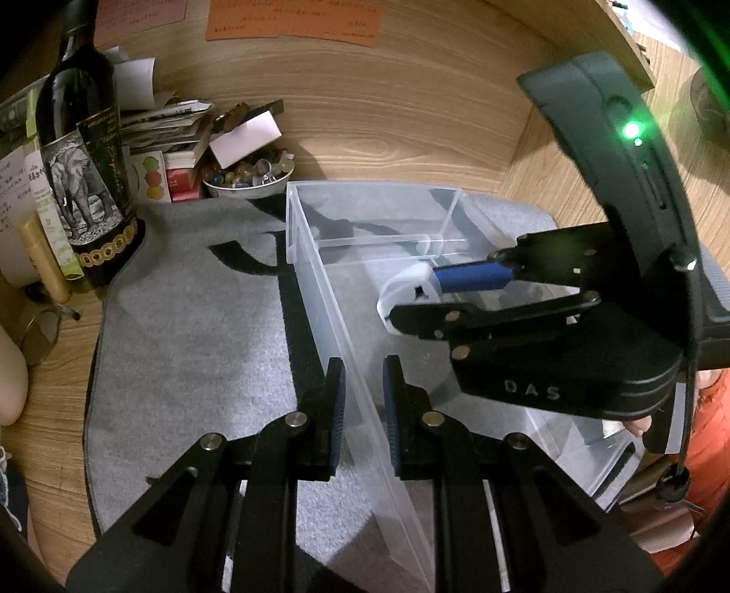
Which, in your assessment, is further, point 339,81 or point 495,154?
point 495,154

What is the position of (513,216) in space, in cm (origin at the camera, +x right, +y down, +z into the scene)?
(23.6, -12.6, 38.8)

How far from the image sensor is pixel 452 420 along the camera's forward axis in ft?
0.248

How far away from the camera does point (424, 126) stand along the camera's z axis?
0.362 metres

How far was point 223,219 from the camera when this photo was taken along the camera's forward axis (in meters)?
0.242

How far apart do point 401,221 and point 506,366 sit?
0.195 metres

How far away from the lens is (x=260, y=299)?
0.208 m

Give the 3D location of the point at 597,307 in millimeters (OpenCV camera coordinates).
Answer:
(82, 4, 73)

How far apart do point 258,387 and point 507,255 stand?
0.566ft

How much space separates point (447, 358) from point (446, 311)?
8.9 cm

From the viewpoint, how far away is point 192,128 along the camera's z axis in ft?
0.606

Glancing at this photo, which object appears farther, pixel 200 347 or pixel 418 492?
pixel 200 347

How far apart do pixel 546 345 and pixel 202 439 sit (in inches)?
4.32

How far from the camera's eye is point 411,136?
37.0 cm

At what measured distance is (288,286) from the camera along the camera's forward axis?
22.3cm

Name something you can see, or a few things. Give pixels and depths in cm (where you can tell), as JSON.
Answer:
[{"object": "dark wine bottle", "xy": [87, 174]}, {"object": "clear plastic bin", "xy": [320, 283]}, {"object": "white plug", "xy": [402, 285], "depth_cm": 16.6}]

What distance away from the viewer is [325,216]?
8.66 inches

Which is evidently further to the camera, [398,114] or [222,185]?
[398,114]
